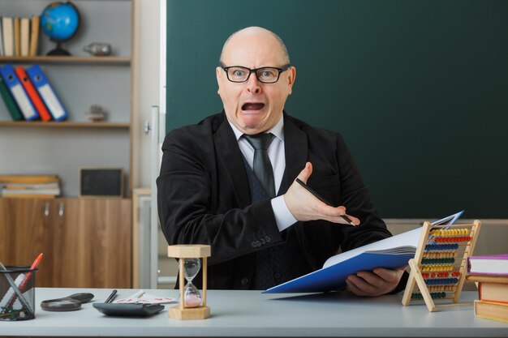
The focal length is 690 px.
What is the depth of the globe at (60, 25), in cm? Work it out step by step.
Edges: (60, 1), (60, 56)
Physical size across the line of sight ≈ 36.6 cm
Apparent size = 56 − 1 = 55 px
Depth = focal length × physical size / apparent size = 690 × 36.6 / 55 = 459.2 cm
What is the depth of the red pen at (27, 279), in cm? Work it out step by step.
Edges: (42, 252), (9, 307)
Physical size across the line of sight ≈ 12.2 cm
Apparent size = √((42 − 9)² + (307 − 252)²) = 64 px
Depth = focal length × physical size / apparent size = 690 × 12.2 / 64 = 131.5 cm
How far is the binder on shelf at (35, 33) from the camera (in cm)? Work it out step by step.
Edges: (35, 15), (33, 56)
Physical size across the line of sight ≈ 27.0 cm
Apparent size = √((35 − 33)² + (56 − 15)²) = 41 px
Depth = focal length × physical size / apparent size = 690 × 27.0 / 41 = 454.4 cm
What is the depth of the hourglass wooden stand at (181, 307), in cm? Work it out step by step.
Edges: (189, 244), (189, 320)
Physical size across the line of sight ≈ 14.0 cm
Apparent size = 320 − 244 = 76 px
Depth = focal length × physical size / apparent size = 690 × 14.0 / 76 = 127.1 cm
